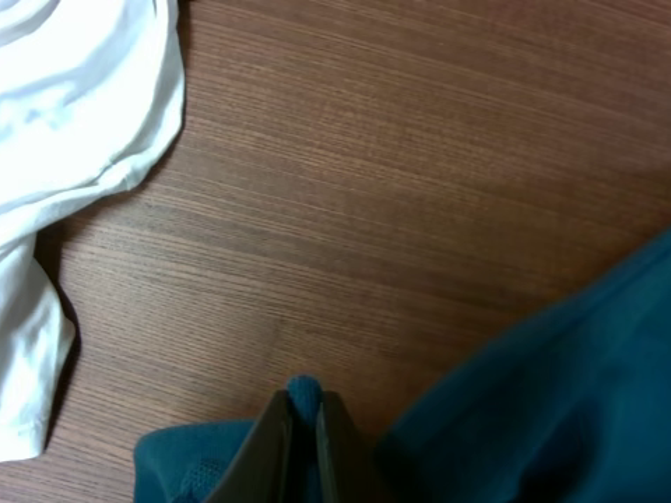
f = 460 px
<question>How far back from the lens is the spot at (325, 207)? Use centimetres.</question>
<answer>26.0</answer>
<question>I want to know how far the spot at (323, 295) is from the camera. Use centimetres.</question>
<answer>25.5</answer>
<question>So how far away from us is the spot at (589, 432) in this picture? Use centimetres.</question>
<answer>24.6</answer>
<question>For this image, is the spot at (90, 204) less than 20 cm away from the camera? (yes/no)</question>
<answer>no</answer>
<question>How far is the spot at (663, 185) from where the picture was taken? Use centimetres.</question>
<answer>28.7</answer>
